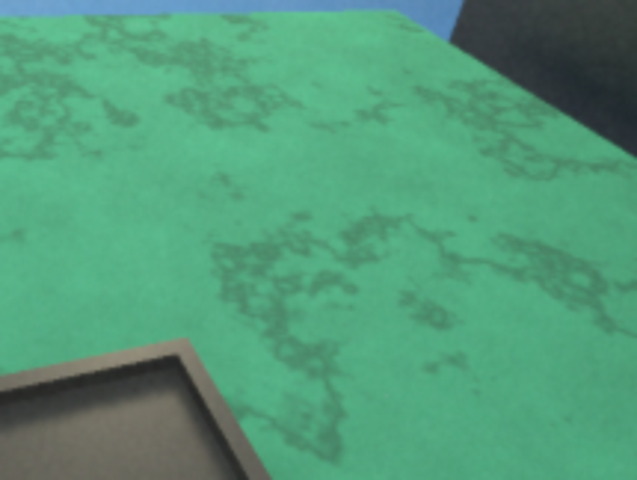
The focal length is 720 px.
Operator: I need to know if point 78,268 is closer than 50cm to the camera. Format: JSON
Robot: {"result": true}
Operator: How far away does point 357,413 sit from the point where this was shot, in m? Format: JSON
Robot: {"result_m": 0.272}
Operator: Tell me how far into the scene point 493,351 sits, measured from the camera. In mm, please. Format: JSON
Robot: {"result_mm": 322}
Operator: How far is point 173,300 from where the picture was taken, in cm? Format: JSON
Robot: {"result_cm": 29.5}
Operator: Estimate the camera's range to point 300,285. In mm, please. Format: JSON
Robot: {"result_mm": 325}
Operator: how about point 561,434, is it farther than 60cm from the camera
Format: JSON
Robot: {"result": false}
